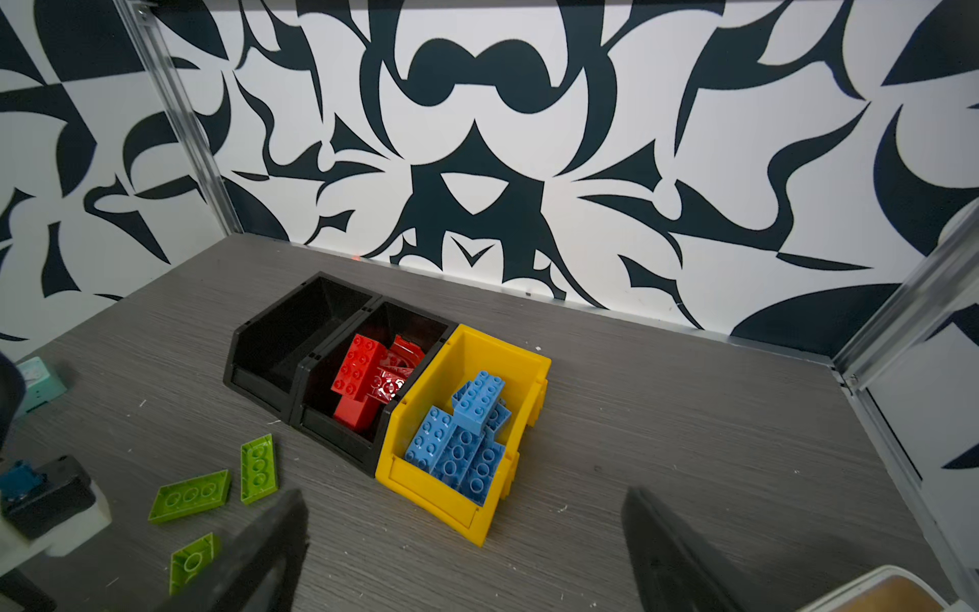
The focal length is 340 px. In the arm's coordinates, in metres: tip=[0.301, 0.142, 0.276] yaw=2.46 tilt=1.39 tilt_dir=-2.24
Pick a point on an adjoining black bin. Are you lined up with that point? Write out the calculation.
Adjoining black bin: at (338, 435)
Where the gripper would land, going straight down: below the picture
Error right in the picture ≈ -0.143 m
Error up in the picture ≈ 0.173 m
Picture right, in the arm's axes = (cos(yaw), sin(yaw)) = (cos(2.46), sin(2.46)) = (-0.777, 0.630)
Picture up, in the arm's axes = (-sin(yaw), cos(yaw)) = (-0.630, -0.777)
Move = error right · picture right + error up · picture up = -0.143 · (-0.777, 0.630) + 0.173 · (-0.630, -0.777) = (0.002, -0.225) m
Target = tip + move = (0.301, 0.142) + (0.002, -0.225) = (0.303, -0.083) m
Length of the move = √(0.002² + (-0.225)²) = 0.225 m
Lined up (within 0.02 m)? 0.225 ≥ 0.02, so no
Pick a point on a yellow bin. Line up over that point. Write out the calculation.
Yellow bin: at (424, 481)
Where the gripper would land, going straight down: below the picture
Error right in the picture ≈ -0.046 m
Error up in the picture ≈ 0.123 m
Picture right, in the arm's axes = (cos(yaw), sin(yaw)) = (cos(2.46), sin(2.46)) = (-0.777, 0.630)
Picture up, in the arm's axes = (-sin(yaw), cos(yaw)) = (-0.630, -0.777)
Move = error right · picture right + error up · picture up = -0.046 · (-0.777, 0.630) + 0.123 · (-0.630, -0.777) = (-0.042, -0.125) m
Target = tip + move = (0.301, 0.142) + (-0.042, -0.125) = (0.259, 0.017) m
Length of the move = √((-0.042)² + (-0.125)²) = 0.132 m
Already lined up (within 0.02 m)? 0.132 ≥ 0.02, so no
